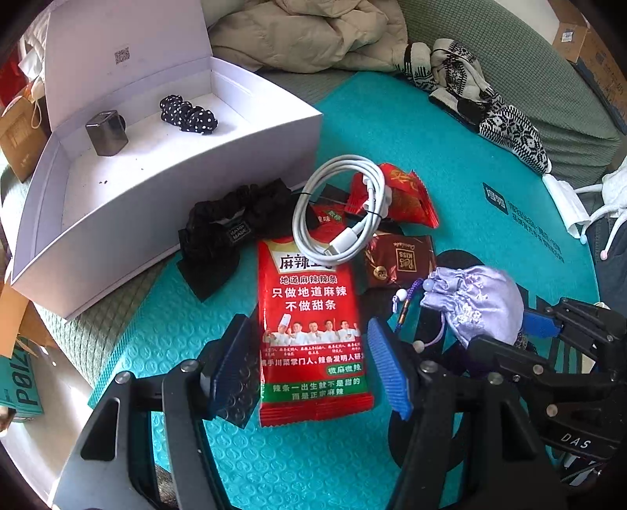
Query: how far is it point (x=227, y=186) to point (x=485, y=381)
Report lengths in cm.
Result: My estimate is 18.1 centimeters.
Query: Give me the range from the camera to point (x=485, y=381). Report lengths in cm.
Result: 6.1 centimeters from the camera.
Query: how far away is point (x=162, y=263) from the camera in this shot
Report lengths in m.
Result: 0.162 meters from the camera.
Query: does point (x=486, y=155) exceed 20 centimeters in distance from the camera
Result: yes
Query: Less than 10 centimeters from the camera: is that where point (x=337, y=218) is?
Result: no
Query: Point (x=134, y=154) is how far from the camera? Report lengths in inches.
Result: Somewhere near 8.5 inches.
